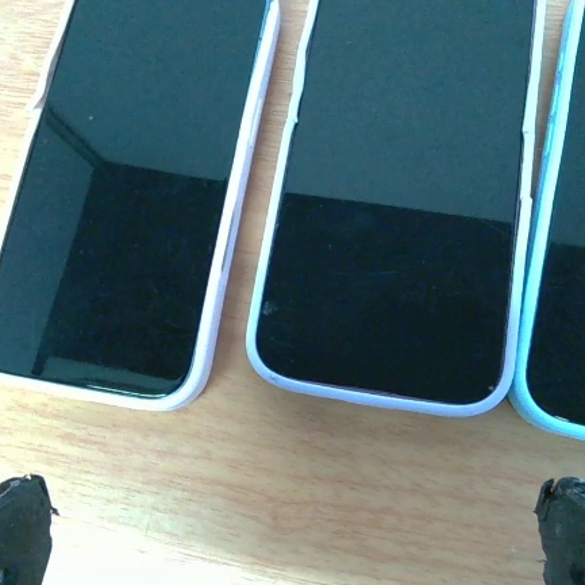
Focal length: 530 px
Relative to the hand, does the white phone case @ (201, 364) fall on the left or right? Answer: Left.
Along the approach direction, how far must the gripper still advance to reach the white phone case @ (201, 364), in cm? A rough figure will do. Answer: 6 centimetres.
